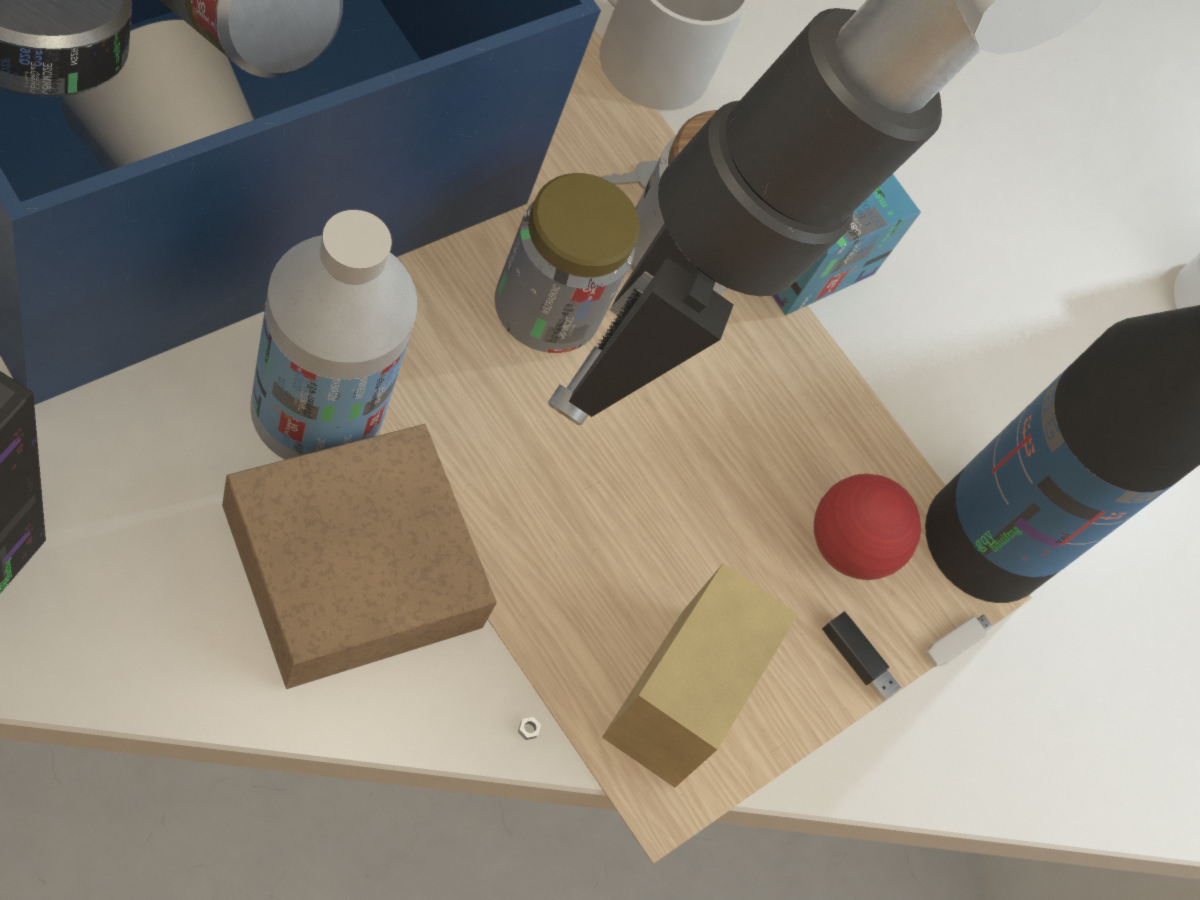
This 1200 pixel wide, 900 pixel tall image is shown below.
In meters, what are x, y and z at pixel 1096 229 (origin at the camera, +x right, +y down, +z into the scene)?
(0.315, -0.140, 1.081)

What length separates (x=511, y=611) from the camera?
866 mm

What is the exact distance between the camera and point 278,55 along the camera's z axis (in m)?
0.817

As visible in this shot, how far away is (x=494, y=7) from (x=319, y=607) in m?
0.333

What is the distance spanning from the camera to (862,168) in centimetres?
62.5

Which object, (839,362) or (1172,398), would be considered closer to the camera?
(1172,398)

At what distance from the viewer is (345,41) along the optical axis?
992mm

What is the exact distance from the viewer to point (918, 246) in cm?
103.9

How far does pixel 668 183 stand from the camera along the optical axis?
26.57 inches

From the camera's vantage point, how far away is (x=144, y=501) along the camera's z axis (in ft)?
2.768

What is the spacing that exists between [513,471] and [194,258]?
0.657 feet

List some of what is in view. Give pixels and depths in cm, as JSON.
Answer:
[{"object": "block", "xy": [700, 676], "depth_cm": 80.1}, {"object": "jar", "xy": [567, 262], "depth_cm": 85.7}]

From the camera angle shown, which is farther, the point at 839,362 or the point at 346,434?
the point at 839,362

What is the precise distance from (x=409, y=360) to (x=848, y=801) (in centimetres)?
32.6

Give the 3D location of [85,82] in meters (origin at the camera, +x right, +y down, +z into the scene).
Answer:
(-0.243, -0.174, 0.805)

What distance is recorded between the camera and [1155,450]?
77.6cm

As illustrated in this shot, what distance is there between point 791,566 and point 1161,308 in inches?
12.85

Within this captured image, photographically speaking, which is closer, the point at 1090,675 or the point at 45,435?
the point at 45,435
